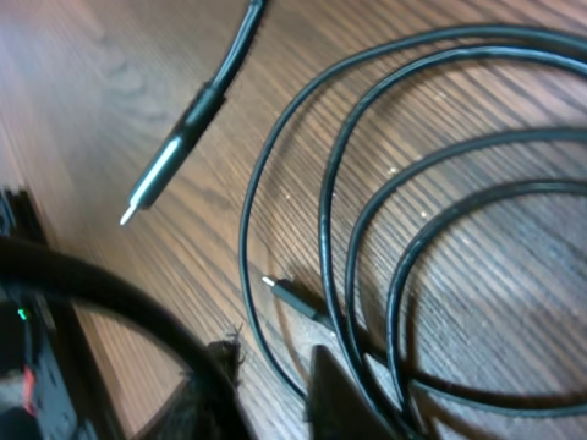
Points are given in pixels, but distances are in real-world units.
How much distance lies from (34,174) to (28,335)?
161 mm

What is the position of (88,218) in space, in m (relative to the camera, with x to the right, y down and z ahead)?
(-0.162, -0.001, 0.307)

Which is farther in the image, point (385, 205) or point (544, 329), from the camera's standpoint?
point (385, 205)

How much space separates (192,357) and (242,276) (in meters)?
0.131

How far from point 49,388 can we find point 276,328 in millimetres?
226

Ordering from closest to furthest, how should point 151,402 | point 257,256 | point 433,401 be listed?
1. point 433,401
2. point 257,256
3. point 151,402

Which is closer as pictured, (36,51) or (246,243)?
(246,243)

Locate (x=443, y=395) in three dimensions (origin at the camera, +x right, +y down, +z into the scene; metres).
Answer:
(0.053, 0.062, 0.141)

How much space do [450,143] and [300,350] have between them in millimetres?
109

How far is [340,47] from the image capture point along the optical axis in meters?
0.164

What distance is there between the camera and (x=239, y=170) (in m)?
0.203

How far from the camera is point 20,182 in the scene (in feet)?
1.316

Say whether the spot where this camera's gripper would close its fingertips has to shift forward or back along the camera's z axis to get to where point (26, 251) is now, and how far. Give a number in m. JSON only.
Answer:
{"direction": "back", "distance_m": 0.050}

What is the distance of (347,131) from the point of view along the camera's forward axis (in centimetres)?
16.1

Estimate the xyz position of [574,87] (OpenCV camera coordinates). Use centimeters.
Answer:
(8.1, -3.9, 11.7)

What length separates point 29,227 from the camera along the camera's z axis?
0.365 meters

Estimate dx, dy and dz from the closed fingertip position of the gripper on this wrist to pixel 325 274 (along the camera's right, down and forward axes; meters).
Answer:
(0.017, -0.012, 0.073)

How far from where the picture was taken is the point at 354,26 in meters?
0.160

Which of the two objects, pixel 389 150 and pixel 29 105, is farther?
pixel 29 105

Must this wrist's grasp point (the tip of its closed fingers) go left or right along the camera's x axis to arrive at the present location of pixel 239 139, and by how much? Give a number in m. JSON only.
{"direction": "left", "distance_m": 0.024}

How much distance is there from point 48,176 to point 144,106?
16.8 cm

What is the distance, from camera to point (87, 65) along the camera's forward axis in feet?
0.997

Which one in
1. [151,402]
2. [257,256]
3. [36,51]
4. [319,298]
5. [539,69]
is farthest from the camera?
[36,51]

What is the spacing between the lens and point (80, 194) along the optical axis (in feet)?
1.033

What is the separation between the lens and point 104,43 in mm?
285

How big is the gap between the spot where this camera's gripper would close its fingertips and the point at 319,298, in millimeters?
81
